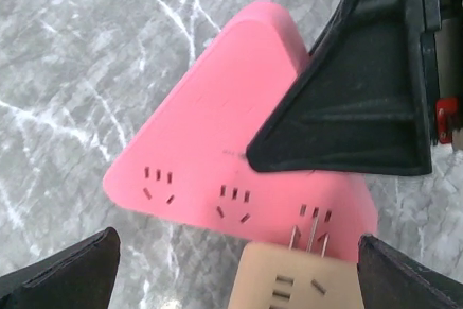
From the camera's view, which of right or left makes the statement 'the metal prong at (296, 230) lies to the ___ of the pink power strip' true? right
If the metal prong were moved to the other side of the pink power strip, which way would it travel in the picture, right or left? left
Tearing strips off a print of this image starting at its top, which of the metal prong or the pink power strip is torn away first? the pink power strip
